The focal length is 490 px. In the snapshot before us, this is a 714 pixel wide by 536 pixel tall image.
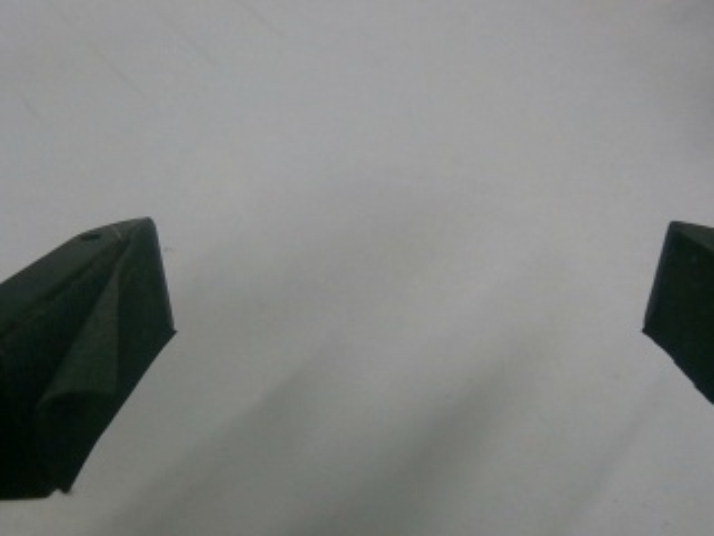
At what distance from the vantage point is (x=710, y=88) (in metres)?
0.224

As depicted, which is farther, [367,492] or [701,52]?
[701,52]

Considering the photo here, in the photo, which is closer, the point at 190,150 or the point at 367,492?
the point at 367,492

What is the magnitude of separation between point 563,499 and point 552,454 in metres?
0.011

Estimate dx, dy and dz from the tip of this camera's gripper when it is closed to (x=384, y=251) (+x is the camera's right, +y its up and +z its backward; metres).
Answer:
(-0.002, 0.001, -0.047)

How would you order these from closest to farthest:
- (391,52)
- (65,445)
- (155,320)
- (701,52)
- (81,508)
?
(65,445)
(155,320)
(81,508)
(391,52)
(701,52)

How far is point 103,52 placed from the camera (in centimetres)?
18.6

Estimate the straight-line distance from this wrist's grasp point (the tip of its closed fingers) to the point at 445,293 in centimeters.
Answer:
4.6

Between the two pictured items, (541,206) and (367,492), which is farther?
(541,206)

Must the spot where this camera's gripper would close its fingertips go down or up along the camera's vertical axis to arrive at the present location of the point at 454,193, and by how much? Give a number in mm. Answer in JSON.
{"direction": "up", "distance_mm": 22}

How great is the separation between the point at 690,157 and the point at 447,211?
11.7 cm

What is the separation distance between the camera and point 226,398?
125 mm

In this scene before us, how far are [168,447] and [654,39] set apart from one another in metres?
0.284

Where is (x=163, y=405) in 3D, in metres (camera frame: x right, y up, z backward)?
(-0.048, -0.034, -0.123)

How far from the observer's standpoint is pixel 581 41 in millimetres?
230

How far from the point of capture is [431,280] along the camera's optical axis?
150mm

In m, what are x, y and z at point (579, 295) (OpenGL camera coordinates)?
(0.072, -0.009, -0.153)

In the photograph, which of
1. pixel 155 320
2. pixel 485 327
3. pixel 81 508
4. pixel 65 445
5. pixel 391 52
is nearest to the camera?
pixel 65 445

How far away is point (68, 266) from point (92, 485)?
68 millimetres

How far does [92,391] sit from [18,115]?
0.139 m

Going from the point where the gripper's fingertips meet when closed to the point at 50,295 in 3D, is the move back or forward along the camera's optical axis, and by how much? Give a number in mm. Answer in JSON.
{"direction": "back", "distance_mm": 44}

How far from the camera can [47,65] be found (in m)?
0.179

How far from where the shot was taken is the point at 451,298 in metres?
0.148

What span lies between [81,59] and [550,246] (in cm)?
18.2

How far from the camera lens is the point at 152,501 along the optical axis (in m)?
0.112

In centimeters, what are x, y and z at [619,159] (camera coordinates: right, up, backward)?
(10.6, 4.4, -19.0)

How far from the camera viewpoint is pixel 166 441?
0.119m
